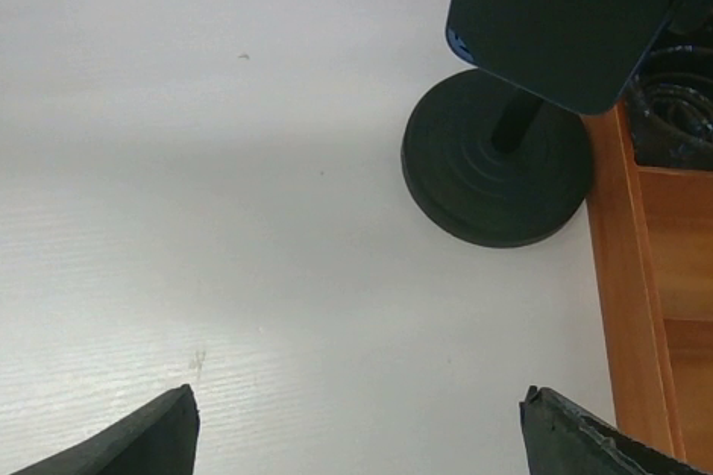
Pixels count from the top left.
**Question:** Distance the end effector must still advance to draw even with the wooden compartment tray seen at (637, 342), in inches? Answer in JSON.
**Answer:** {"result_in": 4.8}

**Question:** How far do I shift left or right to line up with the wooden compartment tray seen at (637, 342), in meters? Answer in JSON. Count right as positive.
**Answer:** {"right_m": 0.138}

